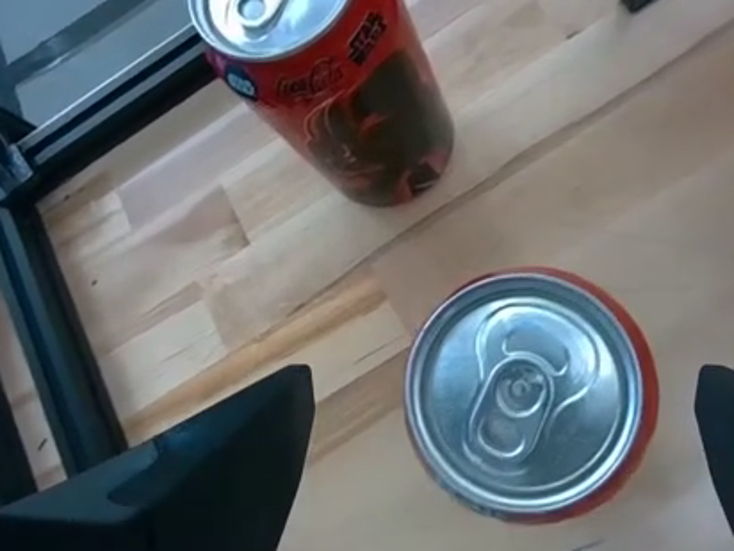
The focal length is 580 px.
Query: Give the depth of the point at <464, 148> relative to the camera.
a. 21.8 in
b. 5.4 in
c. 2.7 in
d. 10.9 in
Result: d. 10.9 in
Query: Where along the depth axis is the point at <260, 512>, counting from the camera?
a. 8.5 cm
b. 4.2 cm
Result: a. 8.5 cm
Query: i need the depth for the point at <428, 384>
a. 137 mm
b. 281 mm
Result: a. 137 mm
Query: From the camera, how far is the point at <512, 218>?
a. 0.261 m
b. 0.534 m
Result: a. 0.261 m
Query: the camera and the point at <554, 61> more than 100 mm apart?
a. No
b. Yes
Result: b. Yes
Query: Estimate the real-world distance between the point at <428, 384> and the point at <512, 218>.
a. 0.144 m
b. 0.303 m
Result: a. 0.144 m
